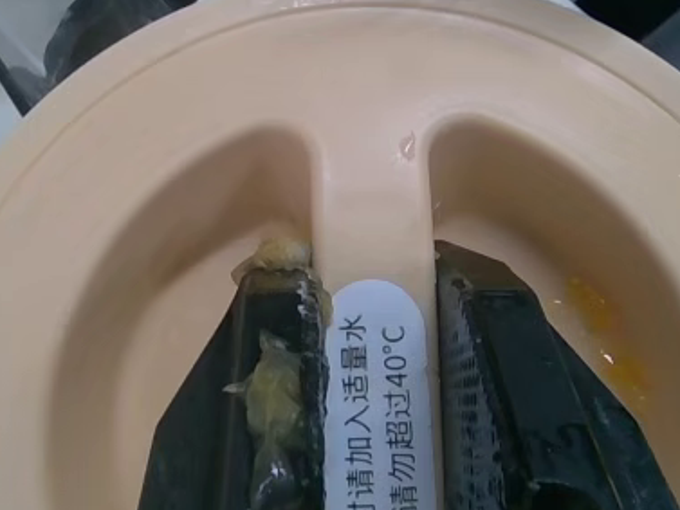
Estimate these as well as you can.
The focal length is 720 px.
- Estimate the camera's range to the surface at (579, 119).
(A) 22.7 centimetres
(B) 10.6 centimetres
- B
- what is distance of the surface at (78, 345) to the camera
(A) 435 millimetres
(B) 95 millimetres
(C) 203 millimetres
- B
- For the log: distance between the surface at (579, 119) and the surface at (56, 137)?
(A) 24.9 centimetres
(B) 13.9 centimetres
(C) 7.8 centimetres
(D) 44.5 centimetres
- C
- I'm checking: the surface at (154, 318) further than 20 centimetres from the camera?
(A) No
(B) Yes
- A
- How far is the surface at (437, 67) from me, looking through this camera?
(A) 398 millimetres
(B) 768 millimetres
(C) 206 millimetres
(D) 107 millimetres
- D
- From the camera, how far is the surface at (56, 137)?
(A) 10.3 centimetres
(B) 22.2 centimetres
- A
